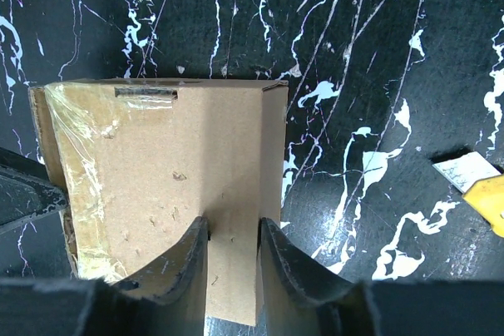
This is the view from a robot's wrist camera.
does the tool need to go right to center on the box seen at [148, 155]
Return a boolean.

False

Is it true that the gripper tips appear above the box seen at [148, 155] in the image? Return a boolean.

False.

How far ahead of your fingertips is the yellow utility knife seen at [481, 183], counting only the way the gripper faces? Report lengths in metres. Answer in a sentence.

Only counting the approach direction, the yellow utility knife seen at [481, 183] is forward of the fingertip plane by 0.019 metres.

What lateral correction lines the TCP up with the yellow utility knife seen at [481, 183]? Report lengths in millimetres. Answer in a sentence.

The left/right displacement of the yellow utility knife seen at [481, 183] relative to the tool tip is 117 millimetres to the right.

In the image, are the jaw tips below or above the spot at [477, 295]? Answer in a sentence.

The jaw tips appear above the spot at [477, 295] in the image.

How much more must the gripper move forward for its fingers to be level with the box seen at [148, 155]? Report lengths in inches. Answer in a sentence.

Only counting the approach direction, the box seen at [148, 155] is forward of the fingertip plane by 0.8 inches.

